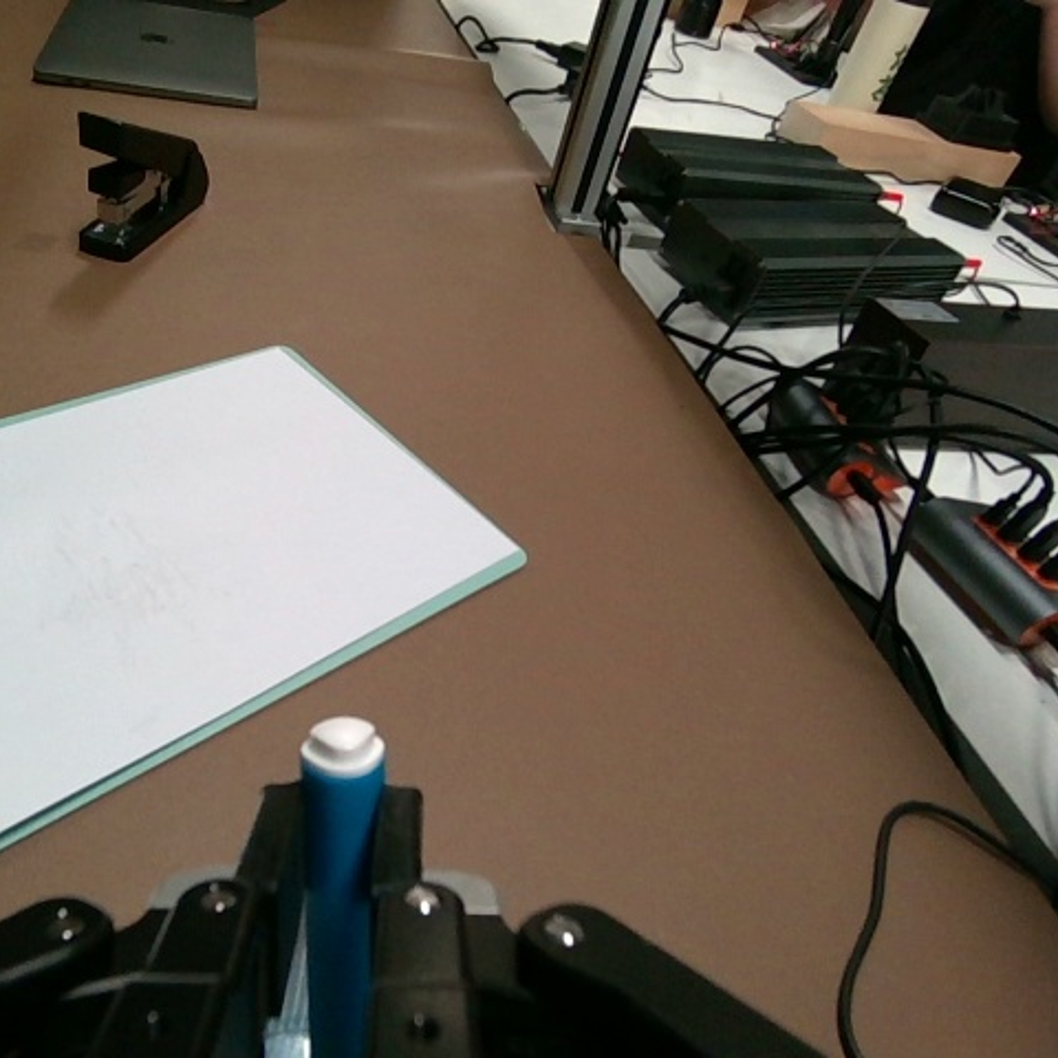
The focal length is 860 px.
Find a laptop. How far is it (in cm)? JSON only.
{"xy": [115, 45], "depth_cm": 89.8}
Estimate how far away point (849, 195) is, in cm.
85.2
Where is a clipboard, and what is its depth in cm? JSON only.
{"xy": [261, 391], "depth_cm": 50.1}
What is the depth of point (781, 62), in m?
1.577
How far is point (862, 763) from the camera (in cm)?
37.8
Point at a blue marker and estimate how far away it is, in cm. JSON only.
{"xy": [344, 754], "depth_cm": 14.3}
